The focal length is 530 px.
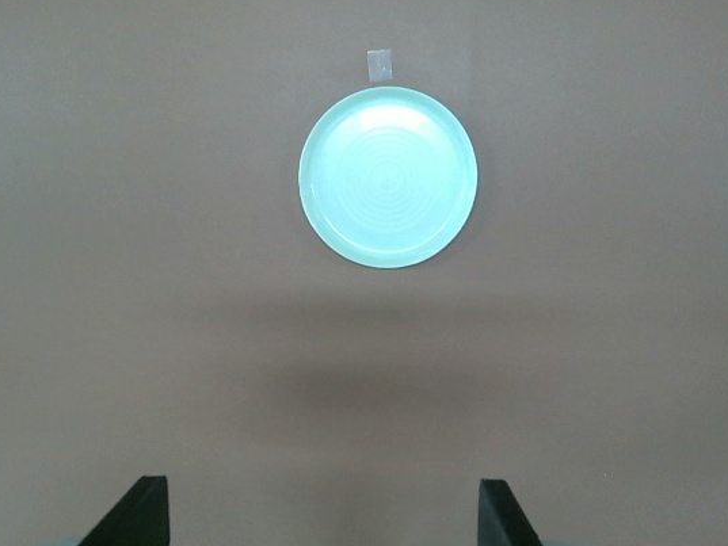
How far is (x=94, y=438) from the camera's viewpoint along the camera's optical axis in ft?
2.083

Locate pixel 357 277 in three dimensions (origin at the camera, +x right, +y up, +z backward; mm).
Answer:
(-7, -5, -580)

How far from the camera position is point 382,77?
53.9cm

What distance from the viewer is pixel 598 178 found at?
1.791 feet

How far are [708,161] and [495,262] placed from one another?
233 millimetres

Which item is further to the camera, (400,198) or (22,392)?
(22,392)

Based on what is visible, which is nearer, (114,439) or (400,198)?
(400,198)

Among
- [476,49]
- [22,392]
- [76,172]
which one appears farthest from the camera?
[22,392]

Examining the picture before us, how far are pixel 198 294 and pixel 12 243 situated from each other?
222mm

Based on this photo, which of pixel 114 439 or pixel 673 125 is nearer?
pixel 673 125

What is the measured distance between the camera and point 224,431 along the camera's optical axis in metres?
0.622

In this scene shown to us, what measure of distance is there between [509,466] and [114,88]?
607 mm

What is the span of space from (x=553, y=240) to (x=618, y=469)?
11.10 inches

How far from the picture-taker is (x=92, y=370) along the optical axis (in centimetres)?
61.8

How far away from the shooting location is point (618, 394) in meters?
0.585

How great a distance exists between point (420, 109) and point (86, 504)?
632 millimetres

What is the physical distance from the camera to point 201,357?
1.991ft

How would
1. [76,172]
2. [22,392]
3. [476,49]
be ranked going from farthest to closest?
[22,392]
[76,172]
[476,49]

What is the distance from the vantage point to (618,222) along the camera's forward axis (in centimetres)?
55.3

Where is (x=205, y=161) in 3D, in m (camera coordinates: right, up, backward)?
(-0.170, 0.119, -0.564)

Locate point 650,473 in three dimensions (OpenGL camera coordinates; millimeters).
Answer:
(332, -233, -600)

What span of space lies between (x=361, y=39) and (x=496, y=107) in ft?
0.500

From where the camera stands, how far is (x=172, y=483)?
64.0 centimetres
